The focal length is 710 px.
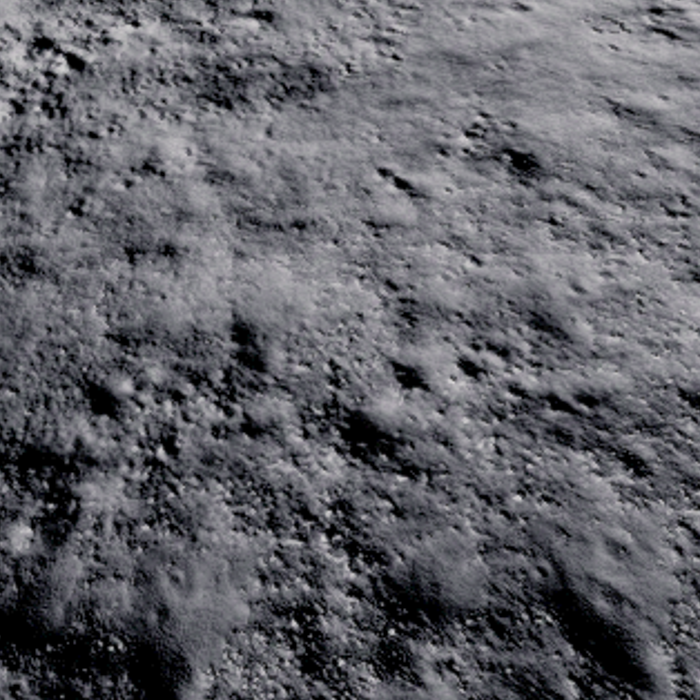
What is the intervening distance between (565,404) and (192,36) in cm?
1496

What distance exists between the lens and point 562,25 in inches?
593

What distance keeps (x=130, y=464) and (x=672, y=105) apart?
1076 centimetres

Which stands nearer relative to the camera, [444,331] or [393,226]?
[444,331]

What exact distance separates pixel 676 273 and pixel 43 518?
8499 millimetres

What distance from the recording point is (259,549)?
7.96 metres

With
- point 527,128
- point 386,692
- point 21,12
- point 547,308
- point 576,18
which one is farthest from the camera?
point 21,12

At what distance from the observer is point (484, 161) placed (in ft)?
39.8

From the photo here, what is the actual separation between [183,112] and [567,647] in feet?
43.5

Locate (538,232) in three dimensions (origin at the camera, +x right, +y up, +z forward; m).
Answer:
(2.92, 1.82, 10.53)

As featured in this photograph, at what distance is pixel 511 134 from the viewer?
12.6 meters

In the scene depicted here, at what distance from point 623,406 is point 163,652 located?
5412mm

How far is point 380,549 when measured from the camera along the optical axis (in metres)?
7.60

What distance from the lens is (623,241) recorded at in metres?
9.98

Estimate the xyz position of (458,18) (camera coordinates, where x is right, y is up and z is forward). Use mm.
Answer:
(2647, 8045, 16307)

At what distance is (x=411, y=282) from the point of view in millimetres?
10422

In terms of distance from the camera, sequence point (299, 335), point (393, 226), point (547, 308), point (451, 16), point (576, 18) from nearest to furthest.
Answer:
1. point (547, 308)
2. point (299, 335)
3. point (393, 226)
4. point (576, 18)
5. point (451, 16)

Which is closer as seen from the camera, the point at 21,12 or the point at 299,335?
the point at 299,335

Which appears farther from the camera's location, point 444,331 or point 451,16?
point 451,16

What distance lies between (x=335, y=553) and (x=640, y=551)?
10.0 ft

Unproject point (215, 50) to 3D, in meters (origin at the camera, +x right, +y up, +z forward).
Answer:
(-3.28, 7.53, 17.60)

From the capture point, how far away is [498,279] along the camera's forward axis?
32.9 ft

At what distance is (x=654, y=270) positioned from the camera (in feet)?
31.0
